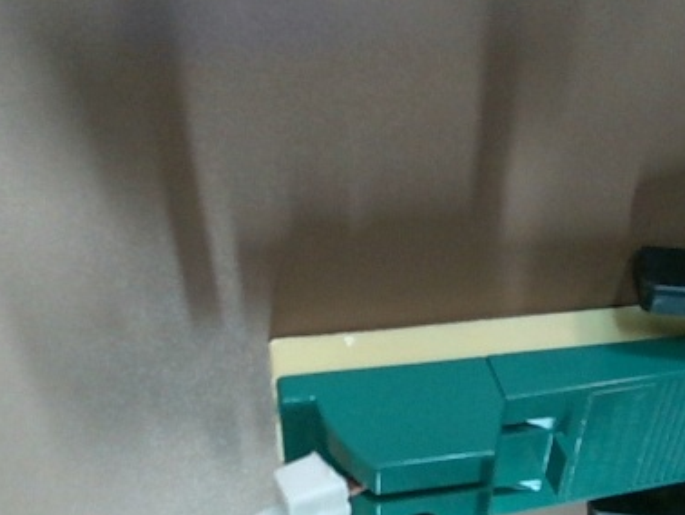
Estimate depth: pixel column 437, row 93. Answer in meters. About 0.153 m
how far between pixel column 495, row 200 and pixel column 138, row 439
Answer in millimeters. About 113 mm
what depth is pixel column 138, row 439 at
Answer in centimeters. About 18.9 cm
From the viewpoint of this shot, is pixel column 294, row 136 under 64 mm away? No
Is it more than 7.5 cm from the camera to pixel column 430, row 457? Yes
